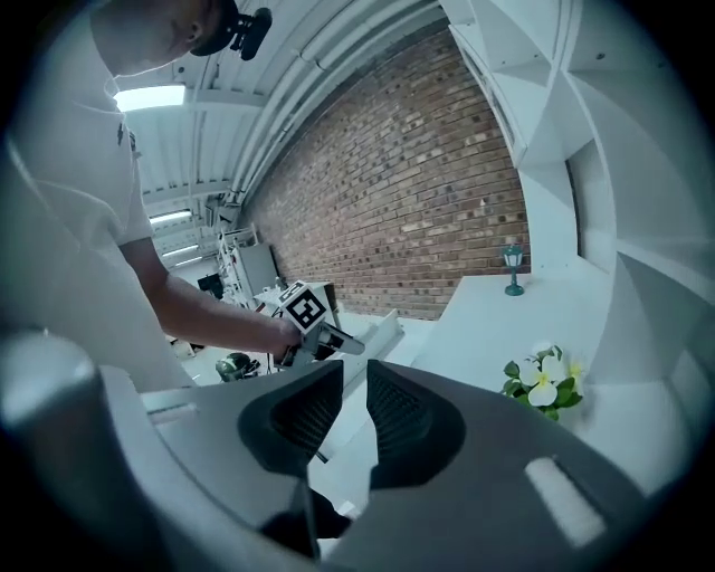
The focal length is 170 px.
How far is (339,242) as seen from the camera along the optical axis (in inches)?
63.11

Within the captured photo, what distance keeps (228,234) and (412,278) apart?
10.187 ft

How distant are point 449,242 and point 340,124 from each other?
1.333 metres

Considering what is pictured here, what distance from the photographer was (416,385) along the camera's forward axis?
0.072 m

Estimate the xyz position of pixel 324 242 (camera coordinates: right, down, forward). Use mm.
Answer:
(-347, -408, 1737)

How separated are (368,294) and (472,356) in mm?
1237

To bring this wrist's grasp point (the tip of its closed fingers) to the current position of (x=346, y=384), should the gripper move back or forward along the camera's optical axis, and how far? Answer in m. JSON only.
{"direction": "forward", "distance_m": 0.416}

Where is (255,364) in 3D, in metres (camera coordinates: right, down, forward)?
(-1.196, 0.976, 1.685)

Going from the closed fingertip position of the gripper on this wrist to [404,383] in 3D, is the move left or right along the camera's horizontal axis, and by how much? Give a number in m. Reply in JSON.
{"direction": "right", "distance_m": 0.031}

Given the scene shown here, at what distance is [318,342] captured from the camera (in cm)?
30.2

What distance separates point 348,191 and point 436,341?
132.7 centimetres

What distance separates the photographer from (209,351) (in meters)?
2.450

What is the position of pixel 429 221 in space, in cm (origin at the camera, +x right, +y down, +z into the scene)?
(46.2, -38.4, 100.0)

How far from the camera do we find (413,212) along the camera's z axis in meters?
1.047

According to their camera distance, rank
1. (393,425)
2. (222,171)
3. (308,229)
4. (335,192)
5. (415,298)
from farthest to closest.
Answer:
(222,171) → (308,229) → (335,192) → (415,298) → (393,425)

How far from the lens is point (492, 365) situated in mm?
291

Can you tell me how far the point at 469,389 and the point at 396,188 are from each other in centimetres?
123.8

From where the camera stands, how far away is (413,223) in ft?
3.519

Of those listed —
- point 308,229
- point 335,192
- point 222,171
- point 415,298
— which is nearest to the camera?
point 415,298

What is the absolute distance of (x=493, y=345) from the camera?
34.3 centimetres

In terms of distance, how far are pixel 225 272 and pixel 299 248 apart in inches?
127.07

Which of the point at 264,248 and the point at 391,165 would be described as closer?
the point at 391,165

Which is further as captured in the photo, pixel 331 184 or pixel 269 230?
pixel 269 230

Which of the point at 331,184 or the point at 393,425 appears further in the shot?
the point at 331,184

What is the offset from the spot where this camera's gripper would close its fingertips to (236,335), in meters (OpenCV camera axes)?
(-0.199, 0.039, 0.137)

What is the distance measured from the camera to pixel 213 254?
446.5 centimetres

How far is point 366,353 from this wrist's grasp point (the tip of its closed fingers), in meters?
0.541
